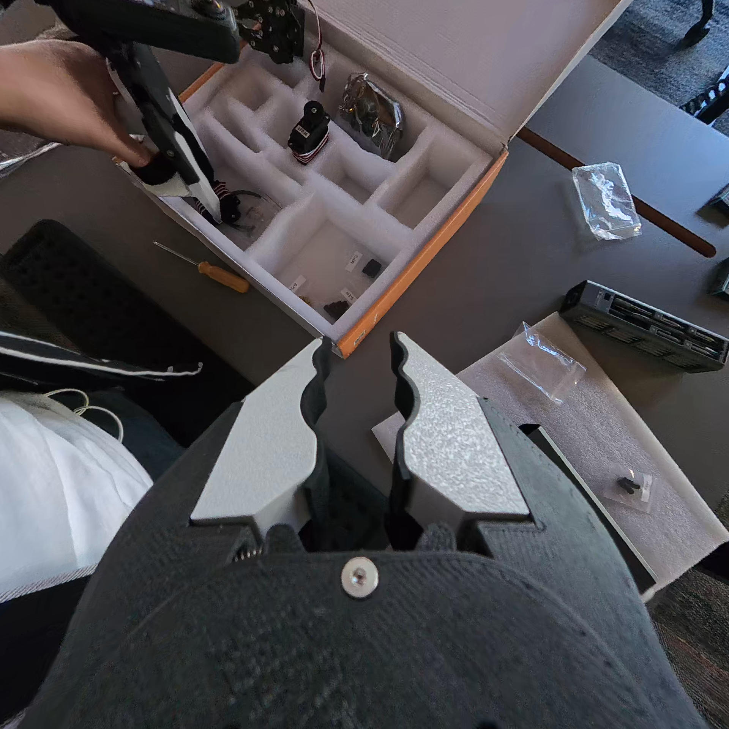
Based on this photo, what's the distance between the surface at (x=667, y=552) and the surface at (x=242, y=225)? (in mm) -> My estimate is 640 millimetres.
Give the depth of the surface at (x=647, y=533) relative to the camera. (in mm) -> 344 millimetres, roughly.
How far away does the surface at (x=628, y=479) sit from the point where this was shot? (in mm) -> 349 millimetres.
